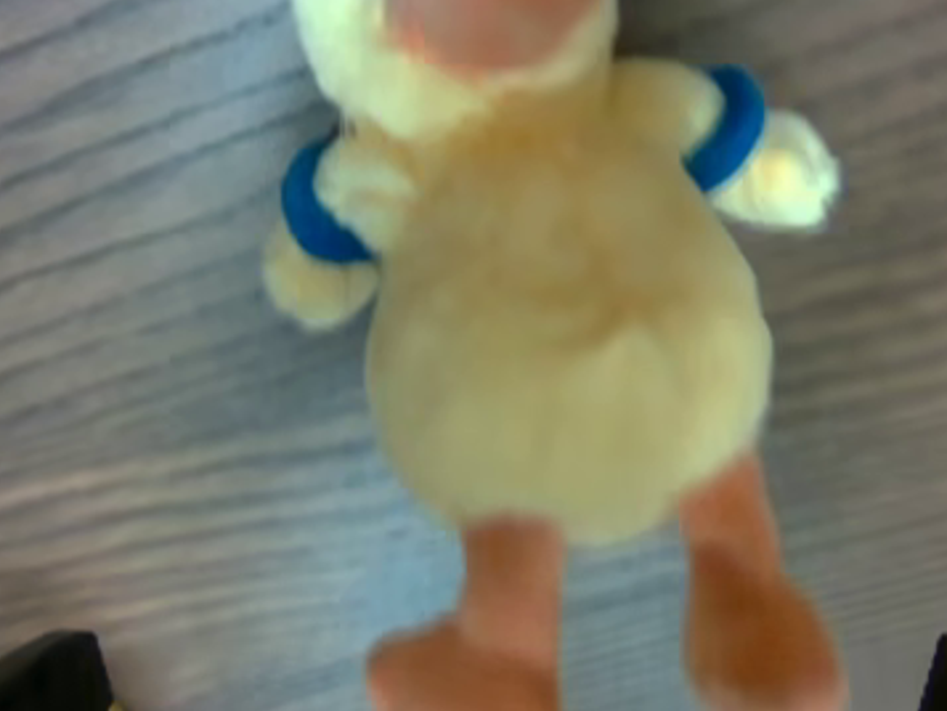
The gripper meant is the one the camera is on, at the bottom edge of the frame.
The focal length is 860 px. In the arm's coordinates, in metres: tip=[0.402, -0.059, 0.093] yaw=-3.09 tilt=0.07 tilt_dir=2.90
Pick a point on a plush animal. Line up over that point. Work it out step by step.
Plush animal: pixel (500, 202)
Spot straight below the gripper: (487, 519)
Offset right in the picture ≈ 0.002 m
Offset up in the picture ≈ 0.042 m
Picture right, in the arm's axes = (cos(yaw), sin(yaw)) = (cos(-3.09), sin(-3.09)) = (-0.999, -0.052)
Picture up, in the arm's axes = (-sin(yaw), cos(yaw)) = (0.052, -0.999)
Move = offset right * picture right + offset up * picture up = 0.002 * (-0.999, -0.052) + 0.042 * (0.052, -0.999) = (0.000, -0.042) m
Goal = tip + move = (0.402, -0.059) + (0.000, -0.042) = (0.402, -0.101) m
Length of the move = sqrt(0.000^2 + (-0.042)^2) = 0.042 m
Lined up before the move (within 0.02 m)? 0.042 >= 0.02, so no
